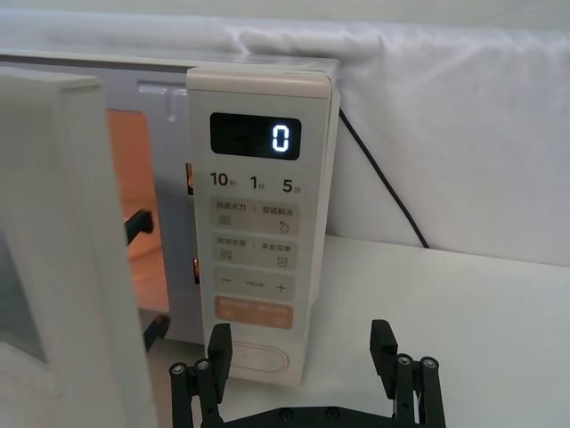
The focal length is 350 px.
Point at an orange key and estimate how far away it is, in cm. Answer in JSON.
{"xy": [254, 313], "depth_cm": 26.7}
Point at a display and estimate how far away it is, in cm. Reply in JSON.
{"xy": [256, 137], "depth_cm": 20.6}
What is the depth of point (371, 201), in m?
0.516
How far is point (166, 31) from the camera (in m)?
0.463
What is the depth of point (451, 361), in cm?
34.2
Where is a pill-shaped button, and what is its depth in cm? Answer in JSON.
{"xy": [254, 358], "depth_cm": 29.0}
